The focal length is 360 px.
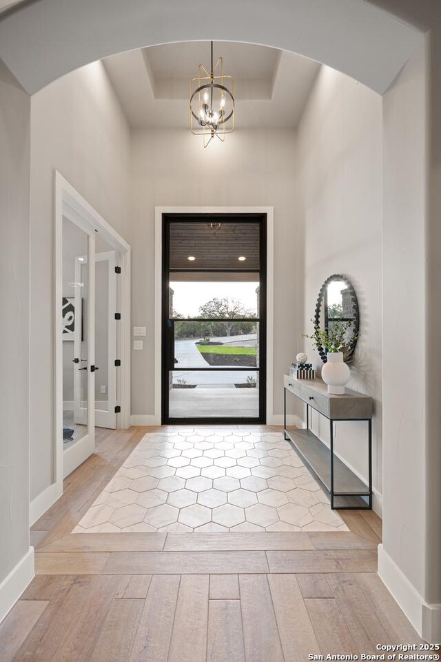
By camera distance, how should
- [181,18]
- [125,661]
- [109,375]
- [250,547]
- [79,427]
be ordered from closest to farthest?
[125,661], [181,18], [250,547], [79,427], [109,375]

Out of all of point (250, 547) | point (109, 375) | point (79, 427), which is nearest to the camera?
point (250, 547)

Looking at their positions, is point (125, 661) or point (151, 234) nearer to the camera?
point (125, 661)

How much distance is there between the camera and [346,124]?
9.41ft

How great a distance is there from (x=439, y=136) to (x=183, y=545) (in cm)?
217

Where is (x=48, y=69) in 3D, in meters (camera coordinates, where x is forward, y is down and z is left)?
(1.55, -1.12, 0.74)

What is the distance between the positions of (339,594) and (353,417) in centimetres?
104

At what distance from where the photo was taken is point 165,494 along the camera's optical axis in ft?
8.33

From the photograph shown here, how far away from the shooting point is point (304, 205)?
4109mm

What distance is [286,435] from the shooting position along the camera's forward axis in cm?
379

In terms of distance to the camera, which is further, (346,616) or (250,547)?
(250,547)

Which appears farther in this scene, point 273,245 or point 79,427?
point 273,245

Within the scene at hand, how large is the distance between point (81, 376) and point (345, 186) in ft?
8.97

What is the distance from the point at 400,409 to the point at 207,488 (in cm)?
162

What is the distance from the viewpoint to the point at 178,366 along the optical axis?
461 cm

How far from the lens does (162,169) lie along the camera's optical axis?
4.47 metres

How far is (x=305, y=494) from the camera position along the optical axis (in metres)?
2.53

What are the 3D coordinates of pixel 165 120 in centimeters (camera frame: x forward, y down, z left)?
(435, -253, 67)

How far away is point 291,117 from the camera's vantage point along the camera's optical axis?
14.1 feet

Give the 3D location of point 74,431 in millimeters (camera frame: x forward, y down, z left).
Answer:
(3057, 846, 1229)

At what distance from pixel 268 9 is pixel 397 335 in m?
1.40

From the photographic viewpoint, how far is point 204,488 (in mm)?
2615

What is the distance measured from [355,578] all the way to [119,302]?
3500 millimetres
